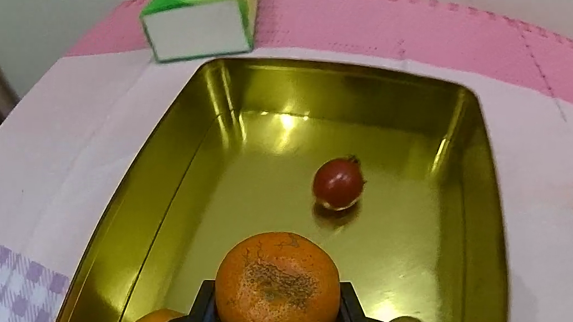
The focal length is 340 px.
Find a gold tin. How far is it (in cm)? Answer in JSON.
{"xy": [185, 136], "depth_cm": 20.7}
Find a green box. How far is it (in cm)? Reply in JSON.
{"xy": [200, 9], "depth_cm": 25.9}
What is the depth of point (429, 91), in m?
0.187
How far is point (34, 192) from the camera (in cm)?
23.2
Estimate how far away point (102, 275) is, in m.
0.148
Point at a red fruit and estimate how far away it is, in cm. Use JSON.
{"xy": [339, 182], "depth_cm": 17.5}
